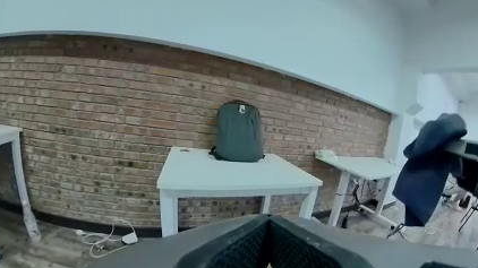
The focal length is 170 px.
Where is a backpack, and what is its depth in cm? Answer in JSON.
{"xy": [240, 143], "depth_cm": 101.3}
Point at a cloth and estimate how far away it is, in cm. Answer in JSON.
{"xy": [421, 156], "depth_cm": 24.0}
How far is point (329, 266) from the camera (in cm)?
6.0
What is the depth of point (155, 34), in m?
0.836
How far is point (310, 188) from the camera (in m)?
0.886
